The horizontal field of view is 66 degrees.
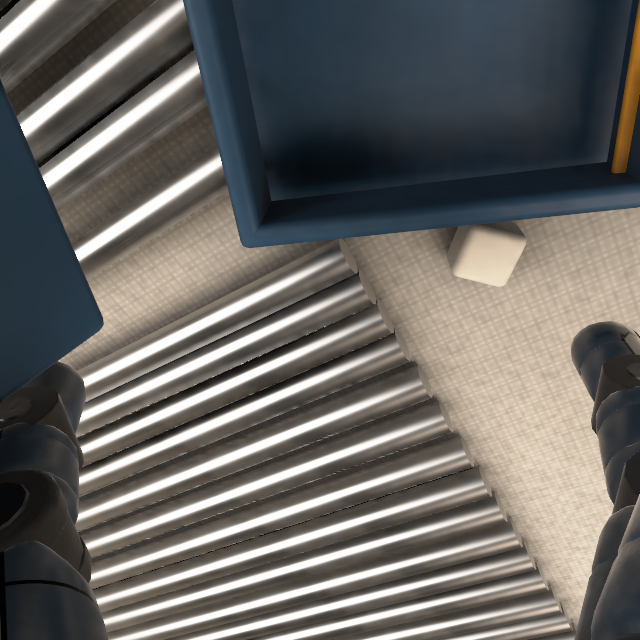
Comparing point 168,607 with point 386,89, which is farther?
point 168,607

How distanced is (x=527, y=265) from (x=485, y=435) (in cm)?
9.5

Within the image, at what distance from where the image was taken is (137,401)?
0.233 meters

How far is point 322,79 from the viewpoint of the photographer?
16.6cm

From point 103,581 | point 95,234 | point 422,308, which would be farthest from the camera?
point 103,581

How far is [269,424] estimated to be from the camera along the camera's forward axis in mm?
256

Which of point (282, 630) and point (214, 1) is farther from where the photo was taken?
point (282, 630)

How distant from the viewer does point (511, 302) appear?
0.686 feet

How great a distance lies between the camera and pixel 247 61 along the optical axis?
6.47 inches

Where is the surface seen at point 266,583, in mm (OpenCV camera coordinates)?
(-33, 164, 306)

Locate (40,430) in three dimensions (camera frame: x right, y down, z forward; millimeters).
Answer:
(-60, 24, 106)

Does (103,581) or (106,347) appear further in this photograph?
(103,581)

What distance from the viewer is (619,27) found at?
0.152m

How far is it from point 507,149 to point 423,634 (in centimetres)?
31.0

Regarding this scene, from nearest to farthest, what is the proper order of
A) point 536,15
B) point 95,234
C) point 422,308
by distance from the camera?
point 536,15, point 95,234, point 422,308

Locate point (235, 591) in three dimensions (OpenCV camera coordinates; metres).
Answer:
(-0.054, 0.173, 0.314)

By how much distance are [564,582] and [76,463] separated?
31.9cm

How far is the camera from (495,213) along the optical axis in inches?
5.86

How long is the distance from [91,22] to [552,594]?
37.3cm

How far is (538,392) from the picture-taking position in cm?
23.3

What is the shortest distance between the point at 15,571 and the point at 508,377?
0.676 ft

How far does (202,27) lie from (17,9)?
7.0cm

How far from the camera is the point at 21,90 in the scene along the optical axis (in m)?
0.178
